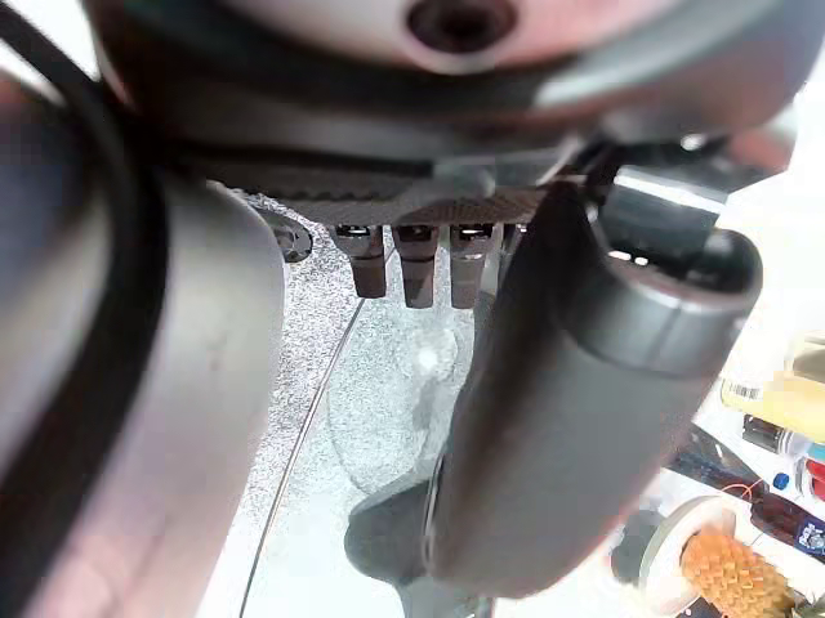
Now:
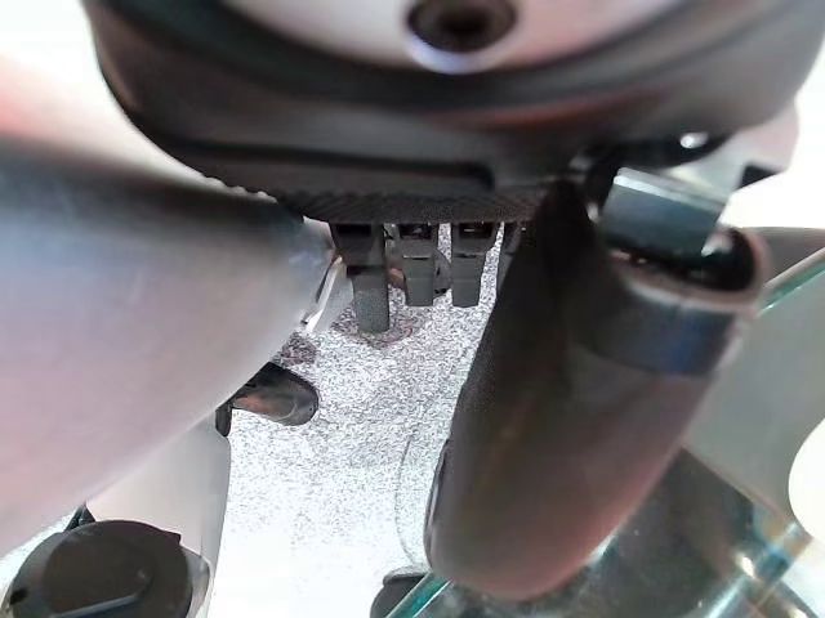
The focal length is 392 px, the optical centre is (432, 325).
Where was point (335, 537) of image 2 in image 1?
[294, 502]
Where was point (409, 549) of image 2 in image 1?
[361, 483]
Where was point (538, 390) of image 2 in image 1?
on the gripper
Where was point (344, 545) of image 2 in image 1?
[304, 506]
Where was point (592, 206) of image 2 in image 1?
on the gripper
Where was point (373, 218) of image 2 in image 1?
on the gripper
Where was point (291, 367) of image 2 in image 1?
hidden
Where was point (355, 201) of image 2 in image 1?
on the gripper
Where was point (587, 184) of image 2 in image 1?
on the gripper
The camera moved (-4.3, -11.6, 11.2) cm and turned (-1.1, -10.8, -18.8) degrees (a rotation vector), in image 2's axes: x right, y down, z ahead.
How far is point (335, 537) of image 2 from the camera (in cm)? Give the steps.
Same point in image 1: (294, 502)
Lens distortion: small
Corrected for the turn = (294, 502) rotated by (1.1, 10.8, 18.8) degrees = (328, 445)
Parallax in y = 445 − 537 = -92 px
Pixels from centre = 445 − 325 = 120 px
Depth = (focal length × move down − pixels from centre × move ahead) / parallax = (392 × (-11.6) − 120 × 11.2) / (-92) = (-4547.2 − 1344) / (-92) = -5891.2 / (-92) = 64.0 cm
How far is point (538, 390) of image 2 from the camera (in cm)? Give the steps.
Same point in image 1: it moves with the camera, so can't triangulate
Depth ≈ 6.8 cm
